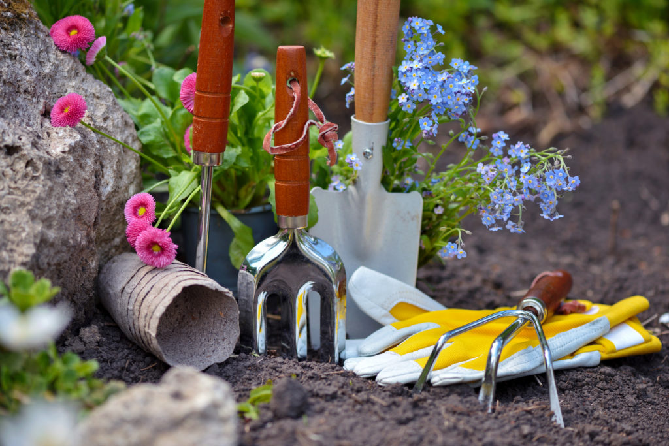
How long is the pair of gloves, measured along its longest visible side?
24.3cm
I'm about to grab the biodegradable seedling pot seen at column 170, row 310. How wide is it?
6.6cm
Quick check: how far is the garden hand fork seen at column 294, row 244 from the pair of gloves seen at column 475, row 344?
15.8cm
